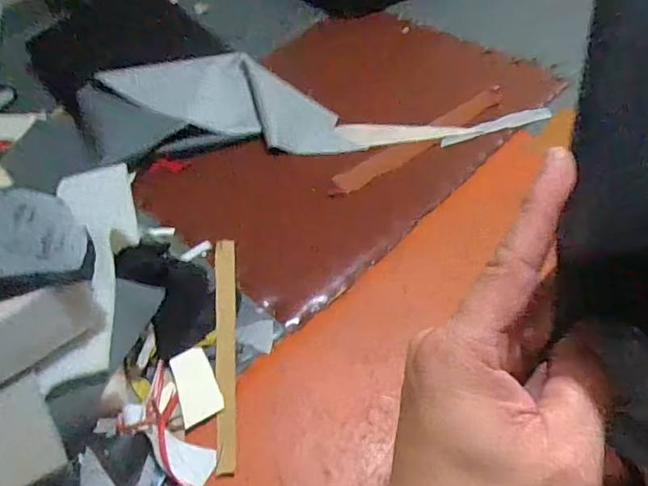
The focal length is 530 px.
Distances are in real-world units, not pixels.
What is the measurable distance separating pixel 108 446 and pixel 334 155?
0.662 meters

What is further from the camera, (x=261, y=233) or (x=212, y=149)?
(x=212, y=149)

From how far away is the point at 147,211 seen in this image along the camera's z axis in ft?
3.217

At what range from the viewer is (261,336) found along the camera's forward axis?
0.800 meters

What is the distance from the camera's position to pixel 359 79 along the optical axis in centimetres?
111.5

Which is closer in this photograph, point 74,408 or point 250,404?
point 74,408

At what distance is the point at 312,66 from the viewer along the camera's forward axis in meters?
1.100

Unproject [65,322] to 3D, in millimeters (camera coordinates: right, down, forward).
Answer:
(-341, 105, 695)

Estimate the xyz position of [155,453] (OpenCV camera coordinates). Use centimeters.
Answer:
(-20.8, 26.0, 65.0)

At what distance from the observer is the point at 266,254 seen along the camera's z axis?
90.7 centimetres

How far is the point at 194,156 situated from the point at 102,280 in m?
0.416

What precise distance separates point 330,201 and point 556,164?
2.669ft

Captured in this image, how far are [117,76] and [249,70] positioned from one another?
281 mm

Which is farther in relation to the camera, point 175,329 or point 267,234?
point 267,234

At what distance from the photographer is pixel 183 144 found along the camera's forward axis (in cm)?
107.3

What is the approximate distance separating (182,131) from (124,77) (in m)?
0.180

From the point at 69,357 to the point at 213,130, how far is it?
0.553 m

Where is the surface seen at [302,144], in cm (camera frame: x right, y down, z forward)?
(-4.3, -19.9, 105.9)

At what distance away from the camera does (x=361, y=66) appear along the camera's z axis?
1.110 metres

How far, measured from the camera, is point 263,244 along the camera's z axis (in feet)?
3.029

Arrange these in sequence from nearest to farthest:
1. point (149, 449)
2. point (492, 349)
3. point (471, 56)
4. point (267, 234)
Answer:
point (492, 349) < point (149, 449) < point (267, 234) < point (471, 56)

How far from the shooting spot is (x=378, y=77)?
1.111m

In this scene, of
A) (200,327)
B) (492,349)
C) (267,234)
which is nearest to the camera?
(492,349)
